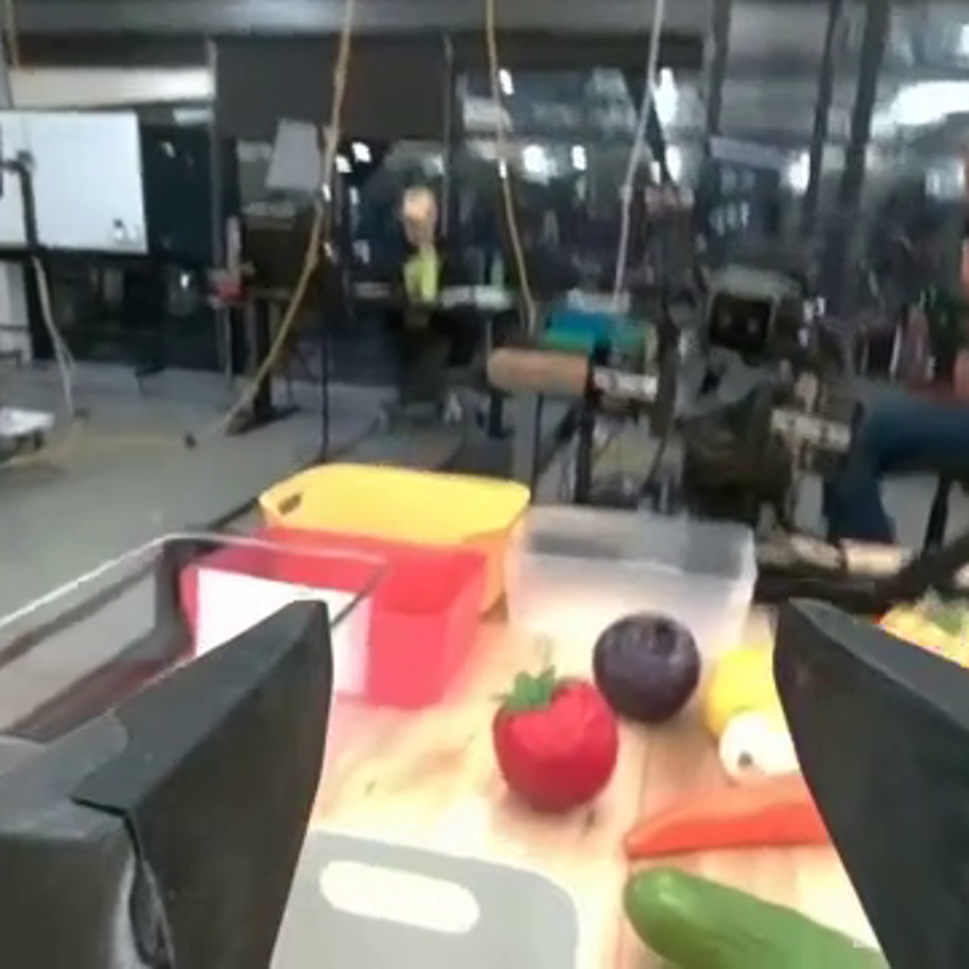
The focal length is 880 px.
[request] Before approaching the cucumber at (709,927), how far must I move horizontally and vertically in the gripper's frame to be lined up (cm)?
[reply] 8.0cm to the right, then 21.7cm down
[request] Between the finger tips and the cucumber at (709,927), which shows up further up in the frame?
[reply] the finger tips
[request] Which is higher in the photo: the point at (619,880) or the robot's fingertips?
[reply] the robot's fingertips
